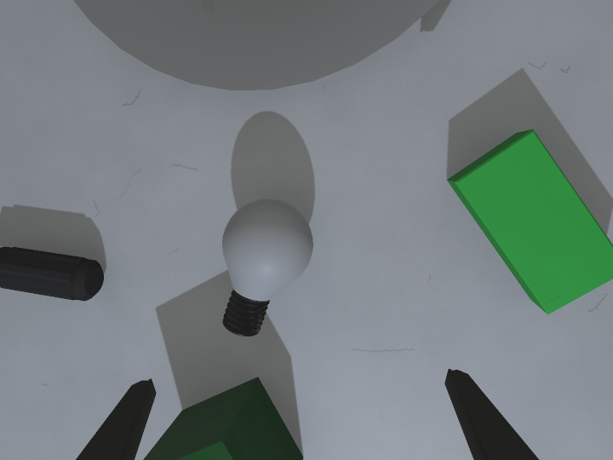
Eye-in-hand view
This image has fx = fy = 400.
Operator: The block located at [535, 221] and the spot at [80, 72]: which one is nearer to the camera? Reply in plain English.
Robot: The block located at [535, 221] is closer.
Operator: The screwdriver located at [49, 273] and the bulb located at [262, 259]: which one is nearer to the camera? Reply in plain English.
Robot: The bulb is closer.
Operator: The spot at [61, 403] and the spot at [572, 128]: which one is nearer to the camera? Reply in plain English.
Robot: The spot at [572, 128] is closer.
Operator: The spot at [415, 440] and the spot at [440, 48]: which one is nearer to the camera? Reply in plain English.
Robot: The spot at [440, 48] is closer.
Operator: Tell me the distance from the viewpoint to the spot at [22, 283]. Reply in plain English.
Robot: 0.19 m.
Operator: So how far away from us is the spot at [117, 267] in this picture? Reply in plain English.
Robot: It's 0.20 m away.
